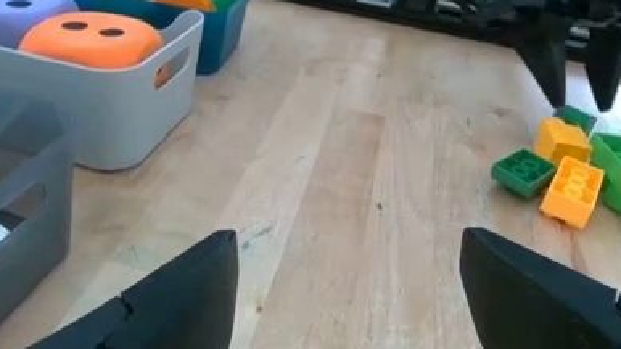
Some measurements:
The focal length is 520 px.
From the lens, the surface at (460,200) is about 16.0 inches away.
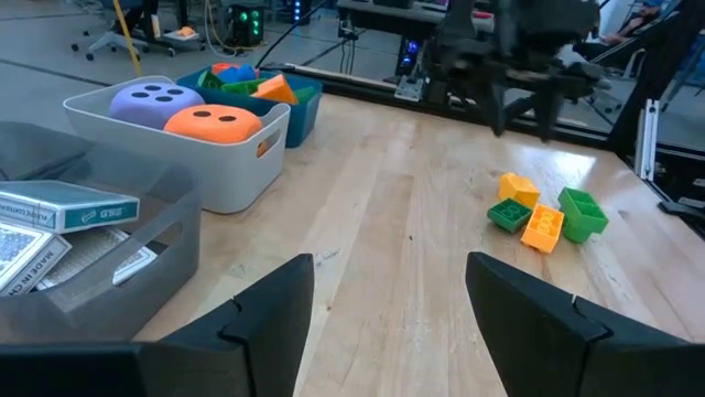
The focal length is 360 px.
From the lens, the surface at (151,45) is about 110.7 inches away.
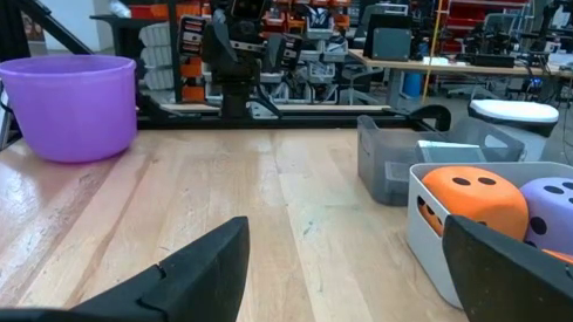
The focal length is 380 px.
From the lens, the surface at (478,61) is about 98.0 inches away.
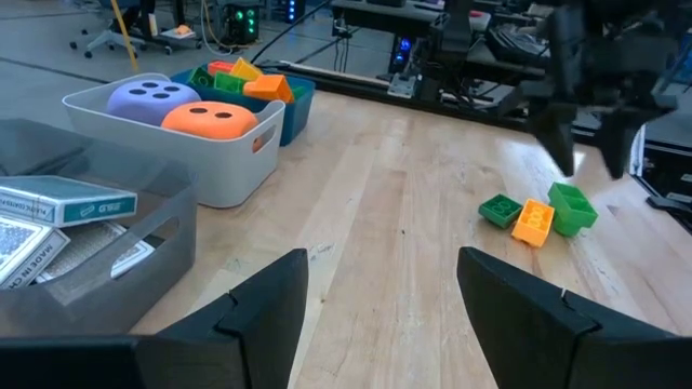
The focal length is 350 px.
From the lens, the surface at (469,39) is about 25.7 inches away.
